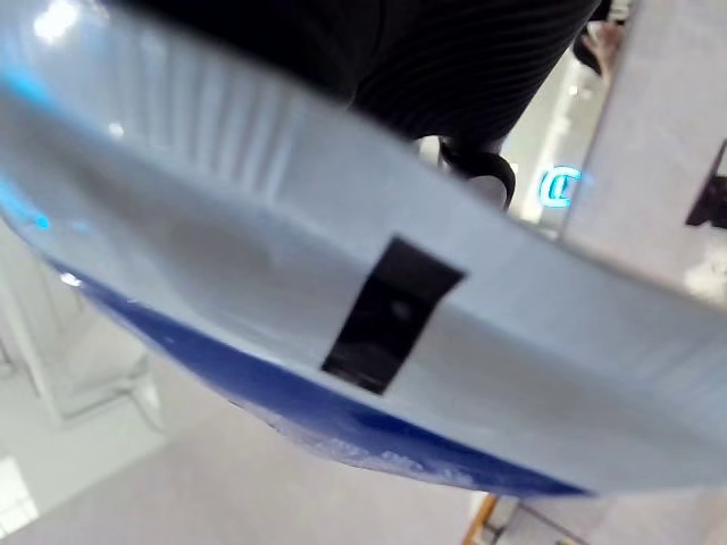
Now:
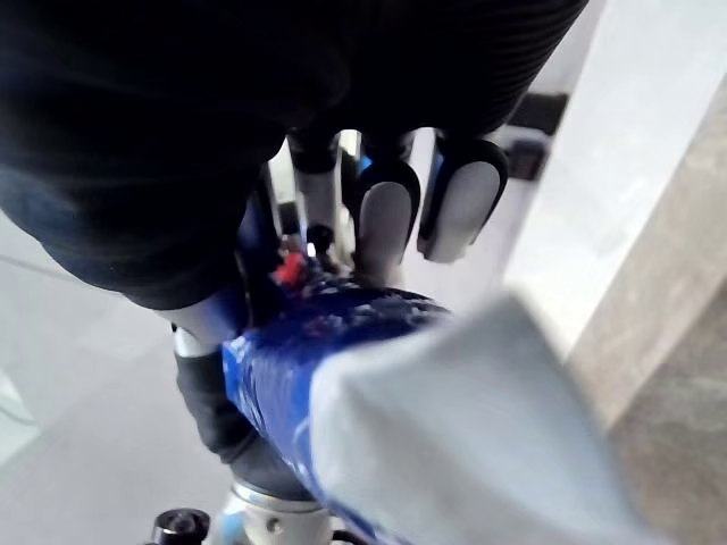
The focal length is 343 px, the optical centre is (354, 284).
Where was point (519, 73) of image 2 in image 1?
on the gripper
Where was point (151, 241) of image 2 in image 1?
on the gripper
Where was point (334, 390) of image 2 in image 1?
moved
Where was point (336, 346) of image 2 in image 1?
on the gripper
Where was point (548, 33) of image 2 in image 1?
on the gripper
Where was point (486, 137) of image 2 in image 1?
on the gripper
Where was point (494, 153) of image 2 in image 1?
on the gripper
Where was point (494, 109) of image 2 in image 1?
on the gripper
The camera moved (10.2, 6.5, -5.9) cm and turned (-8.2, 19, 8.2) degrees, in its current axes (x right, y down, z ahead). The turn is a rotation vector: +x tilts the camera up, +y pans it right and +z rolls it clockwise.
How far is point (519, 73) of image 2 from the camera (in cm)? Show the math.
In image 1: it moves with the camera, so can't triangulate
Estimated depth: about 7.6 cm
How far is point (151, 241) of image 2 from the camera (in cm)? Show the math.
In image 1: it moves with the camera, so can't triangulate
Estimated depth: about 6.5 cm
